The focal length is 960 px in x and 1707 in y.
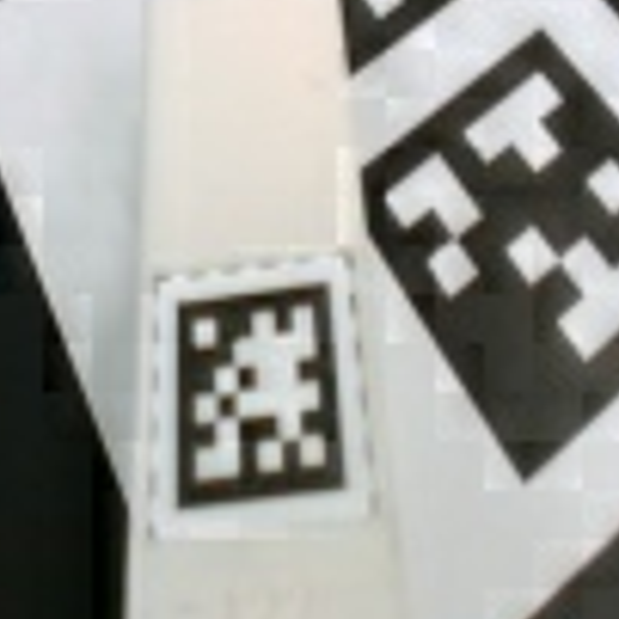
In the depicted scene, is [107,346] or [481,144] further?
[481,144]

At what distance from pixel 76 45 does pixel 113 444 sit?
0.065m

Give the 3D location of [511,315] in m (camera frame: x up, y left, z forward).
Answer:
(-0.001, -0.033, 0.165)

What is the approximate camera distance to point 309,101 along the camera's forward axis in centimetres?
14.0

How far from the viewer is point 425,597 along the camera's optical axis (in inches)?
5.55

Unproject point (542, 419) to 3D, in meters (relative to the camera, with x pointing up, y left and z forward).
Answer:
(-0.010, -0.036, 0.155)

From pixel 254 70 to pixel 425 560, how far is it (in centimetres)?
4.8

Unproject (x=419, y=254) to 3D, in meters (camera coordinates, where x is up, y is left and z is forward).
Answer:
(0.005, -0.019, 0.171)

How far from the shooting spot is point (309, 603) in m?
0.104

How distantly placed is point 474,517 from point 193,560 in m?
0.055

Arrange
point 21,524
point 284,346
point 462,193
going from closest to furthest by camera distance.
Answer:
point 284,346 < point 21,524 < point 462,193

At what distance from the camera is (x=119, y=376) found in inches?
6.28

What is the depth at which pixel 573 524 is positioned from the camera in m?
0.147

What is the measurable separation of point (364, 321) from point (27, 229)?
0.262 ft

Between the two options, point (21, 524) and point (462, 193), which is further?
point (462, 193)

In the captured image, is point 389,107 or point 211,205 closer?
point 211,205

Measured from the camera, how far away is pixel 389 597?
0.104 m

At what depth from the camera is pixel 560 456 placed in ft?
0.499

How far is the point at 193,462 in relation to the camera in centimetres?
11.2

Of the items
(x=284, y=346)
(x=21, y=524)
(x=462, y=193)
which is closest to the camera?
(x=284, y=346)

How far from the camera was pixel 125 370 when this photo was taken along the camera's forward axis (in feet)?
0.524

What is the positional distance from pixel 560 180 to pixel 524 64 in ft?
0.065
